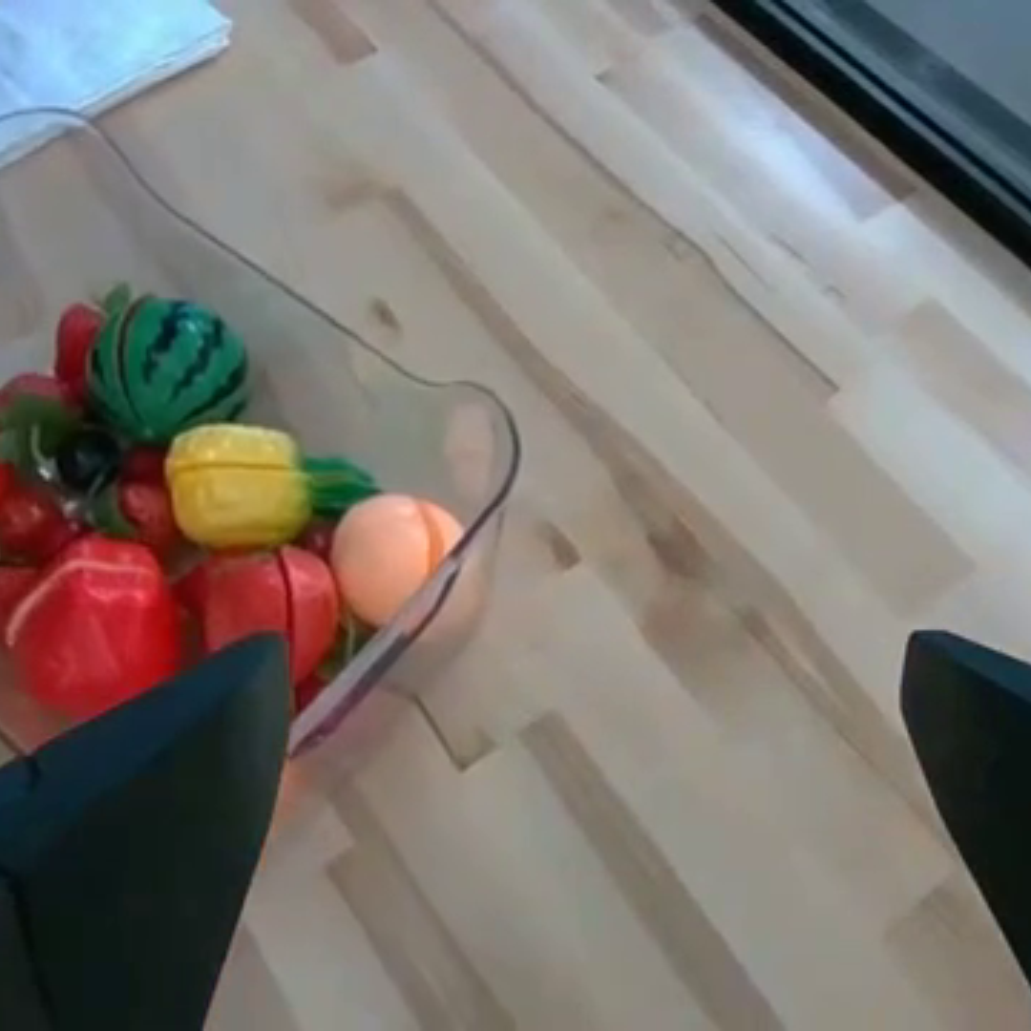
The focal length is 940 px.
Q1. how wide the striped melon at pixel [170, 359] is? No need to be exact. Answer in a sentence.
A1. The striped melon at pixel [170, 359] is roughly 0.06 m across.

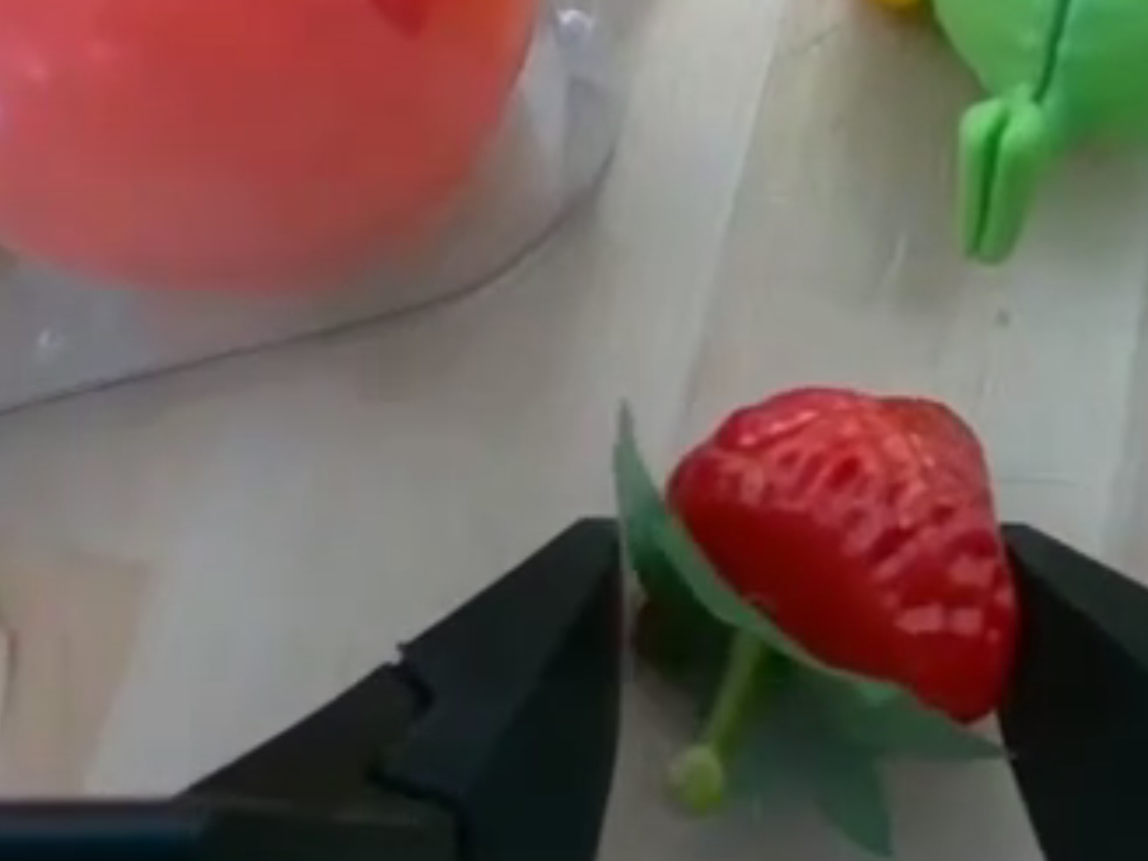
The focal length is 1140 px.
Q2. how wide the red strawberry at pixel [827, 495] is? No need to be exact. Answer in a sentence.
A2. The red strawberry at pixel [827, 495] is roughly 0.03 m across.

